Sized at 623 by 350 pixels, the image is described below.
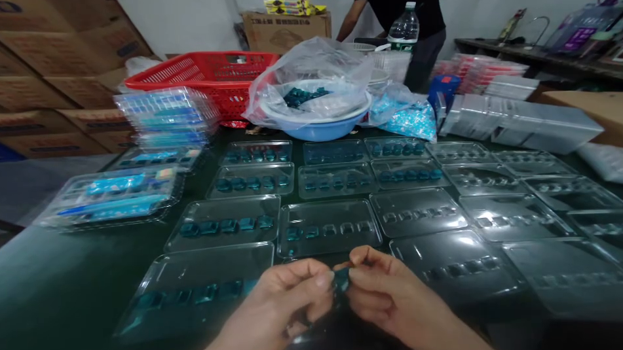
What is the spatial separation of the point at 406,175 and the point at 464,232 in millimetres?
168

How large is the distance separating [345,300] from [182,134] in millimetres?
531

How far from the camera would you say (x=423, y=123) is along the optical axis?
1.710 ft

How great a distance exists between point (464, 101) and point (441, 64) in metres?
0.53

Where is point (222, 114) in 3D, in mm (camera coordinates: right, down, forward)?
(-228, -217, 575)

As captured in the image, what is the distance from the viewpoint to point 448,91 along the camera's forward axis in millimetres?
547

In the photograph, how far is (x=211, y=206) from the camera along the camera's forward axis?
40.9 cm

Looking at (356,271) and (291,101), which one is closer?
(356,271)

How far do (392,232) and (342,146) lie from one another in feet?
0.99

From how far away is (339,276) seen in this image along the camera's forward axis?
0.692 ft

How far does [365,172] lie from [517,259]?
30.0cm

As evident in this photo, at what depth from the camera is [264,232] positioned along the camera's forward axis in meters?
0.36

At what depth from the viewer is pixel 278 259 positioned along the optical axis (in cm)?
31.1

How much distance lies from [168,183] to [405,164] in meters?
0.46

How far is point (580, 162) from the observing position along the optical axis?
40.4 centimetres

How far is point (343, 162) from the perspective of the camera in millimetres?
467

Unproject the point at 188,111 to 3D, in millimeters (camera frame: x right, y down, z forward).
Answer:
(-269, -193, 497)

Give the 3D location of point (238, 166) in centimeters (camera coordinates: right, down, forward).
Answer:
(-15.3, -2.6, 48.4)

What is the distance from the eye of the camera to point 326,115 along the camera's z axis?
0.40 m
